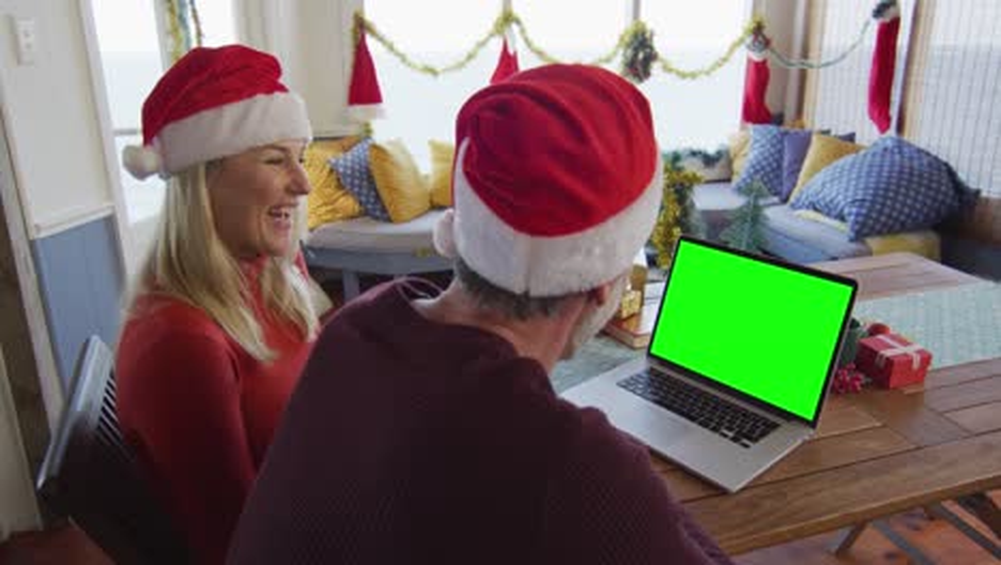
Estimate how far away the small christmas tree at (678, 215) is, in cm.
234.6
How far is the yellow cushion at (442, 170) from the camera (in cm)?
405.7
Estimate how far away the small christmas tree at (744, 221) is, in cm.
283.8
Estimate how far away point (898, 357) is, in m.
1.363
